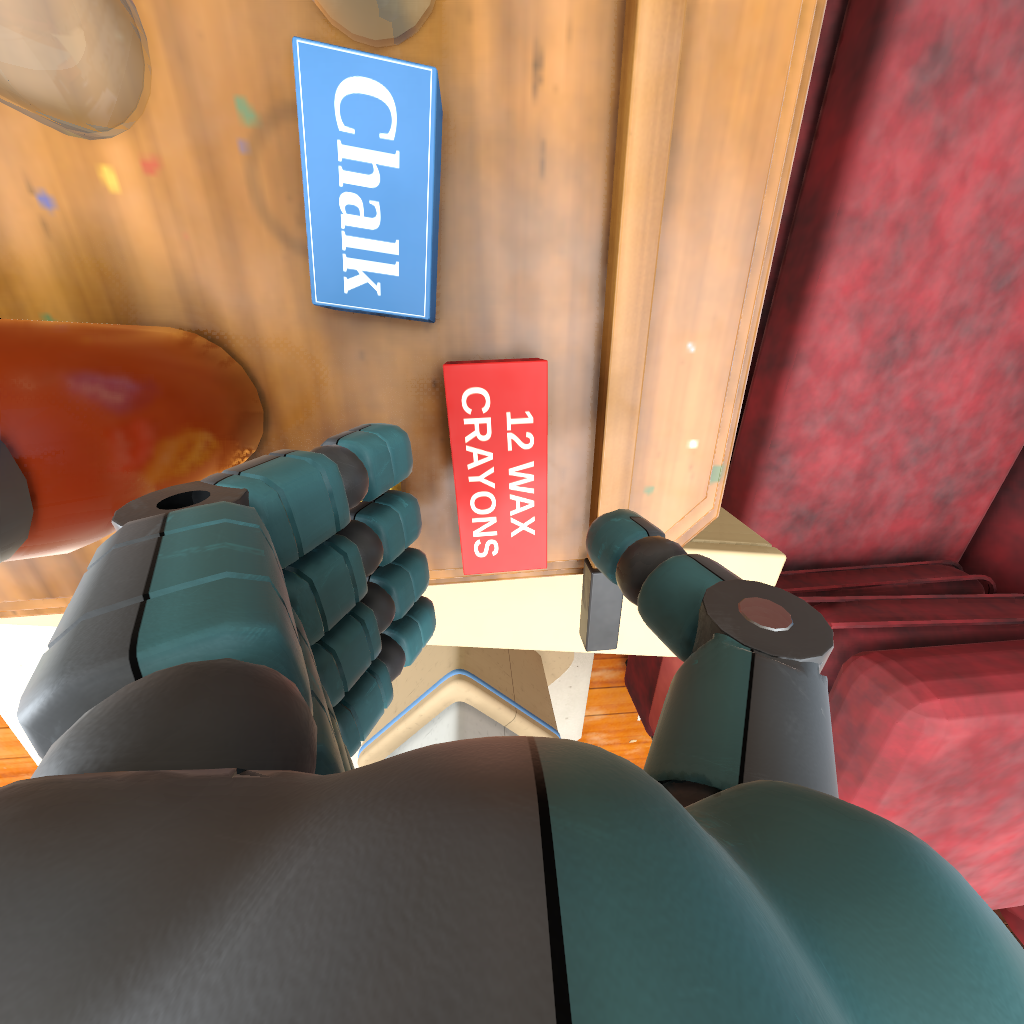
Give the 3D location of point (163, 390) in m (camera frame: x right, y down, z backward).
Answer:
(-0.154, -0.054, -0.170)

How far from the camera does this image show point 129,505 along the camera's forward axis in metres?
0.09

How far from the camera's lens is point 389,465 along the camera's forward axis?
0.452 feet

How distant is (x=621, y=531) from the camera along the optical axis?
0.505 feet

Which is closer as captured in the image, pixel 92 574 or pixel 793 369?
pixel 92 574

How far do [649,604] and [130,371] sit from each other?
22.5cm

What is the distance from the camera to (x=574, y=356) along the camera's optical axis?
0.25 meters

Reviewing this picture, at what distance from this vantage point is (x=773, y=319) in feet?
2.22

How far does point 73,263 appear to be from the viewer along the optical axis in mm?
210

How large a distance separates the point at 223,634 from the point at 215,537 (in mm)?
27

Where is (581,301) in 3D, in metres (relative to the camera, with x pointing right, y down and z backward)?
(0.044, -0.132, -0.242)

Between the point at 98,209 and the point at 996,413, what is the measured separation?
1.22 metres

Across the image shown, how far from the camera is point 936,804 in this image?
53.2cm

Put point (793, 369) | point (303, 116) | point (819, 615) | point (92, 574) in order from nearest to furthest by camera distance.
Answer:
1. point (92, 574)
2. point (819, 615)
3. point (303, 116)
4. point (793, 369)

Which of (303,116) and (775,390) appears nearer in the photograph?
(303,116)

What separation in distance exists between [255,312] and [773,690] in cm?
29.8

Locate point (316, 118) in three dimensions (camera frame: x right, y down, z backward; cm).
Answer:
(-8.7, -17.4, -17.1)

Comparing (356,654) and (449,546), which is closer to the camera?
(356,654)

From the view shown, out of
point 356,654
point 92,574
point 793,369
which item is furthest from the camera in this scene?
point 793,369

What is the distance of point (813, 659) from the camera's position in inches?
3.72

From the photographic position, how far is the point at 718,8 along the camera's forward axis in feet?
0.64

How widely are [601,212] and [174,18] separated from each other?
0.721 feet

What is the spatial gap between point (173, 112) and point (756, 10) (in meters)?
0.30
